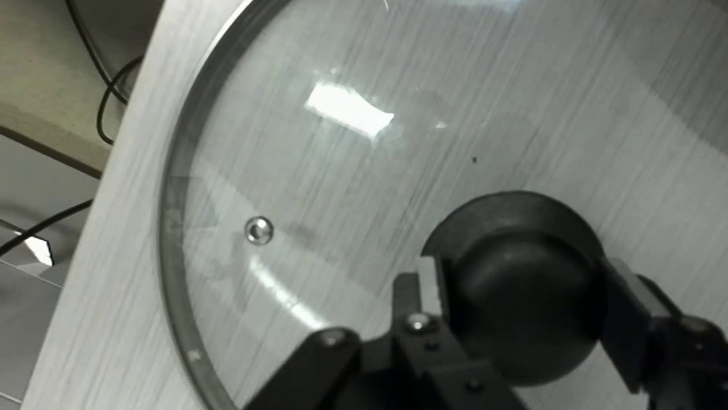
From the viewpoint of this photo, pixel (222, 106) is 20.5 centimeters away.
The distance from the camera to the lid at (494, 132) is 19.4 centimeters.
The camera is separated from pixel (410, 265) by 20.7 centimeters.
